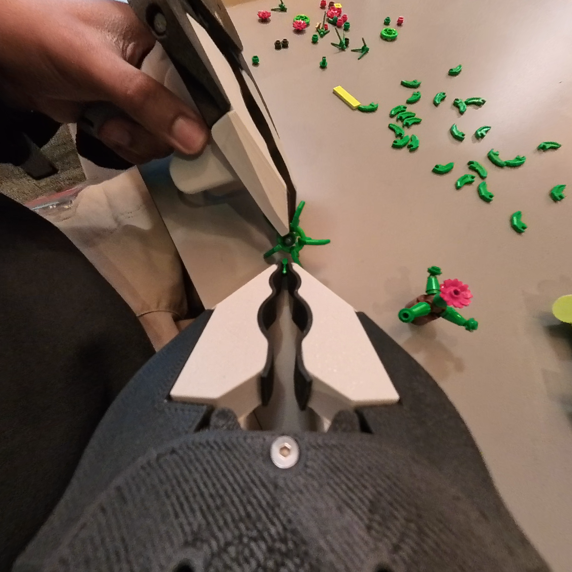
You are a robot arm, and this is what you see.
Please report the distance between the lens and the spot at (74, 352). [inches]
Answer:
4.7 in
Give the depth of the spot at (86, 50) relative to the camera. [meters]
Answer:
0.110 m
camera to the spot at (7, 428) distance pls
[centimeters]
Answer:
9.1 cm
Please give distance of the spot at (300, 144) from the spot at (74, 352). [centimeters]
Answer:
21.3 cm
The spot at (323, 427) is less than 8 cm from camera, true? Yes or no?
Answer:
no
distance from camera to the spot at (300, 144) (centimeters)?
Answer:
20.7 cm
